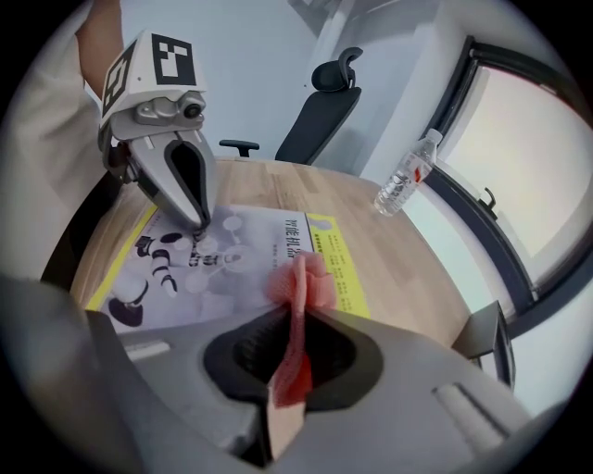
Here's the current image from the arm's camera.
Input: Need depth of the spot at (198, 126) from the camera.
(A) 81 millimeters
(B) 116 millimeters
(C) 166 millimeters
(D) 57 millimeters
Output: B
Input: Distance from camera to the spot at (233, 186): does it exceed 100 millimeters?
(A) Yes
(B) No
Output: A
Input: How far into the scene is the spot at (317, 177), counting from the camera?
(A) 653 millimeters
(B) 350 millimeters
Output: B
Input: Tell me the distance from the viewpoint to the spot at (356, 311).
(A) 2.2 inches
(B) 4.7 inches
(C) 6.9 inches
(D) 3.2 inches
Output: B
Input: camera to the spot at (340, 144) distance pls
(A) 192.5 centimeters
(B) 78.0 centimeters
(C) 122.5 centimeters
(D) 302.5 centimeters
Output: B
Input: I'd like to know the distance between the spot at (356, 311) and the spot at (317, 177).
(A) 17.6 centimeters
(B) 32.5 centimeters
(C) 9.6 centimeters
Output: B
